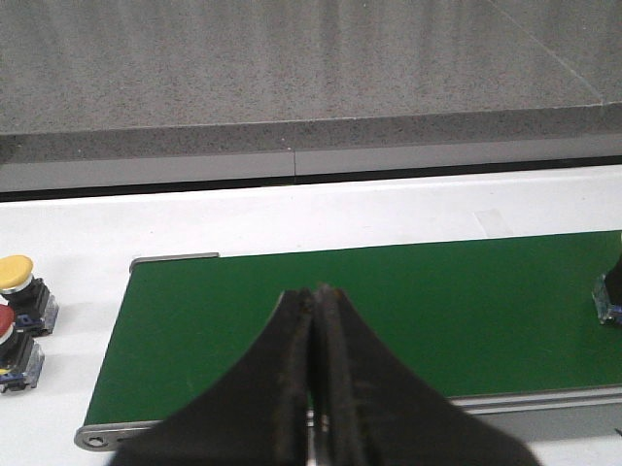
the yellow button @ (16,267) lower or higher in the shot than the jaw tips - higher
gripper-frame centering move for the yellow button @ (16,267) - left by 25.2 centimetres, down by 11.9 centimetres
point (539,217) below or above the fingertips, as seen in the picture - above
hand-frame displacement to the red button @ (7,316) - left by 23.6 centimetres, down by 13.7 centimetres, forward by 23.3 centimetres
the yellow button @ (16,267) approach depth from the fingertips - 28.2 centimetres
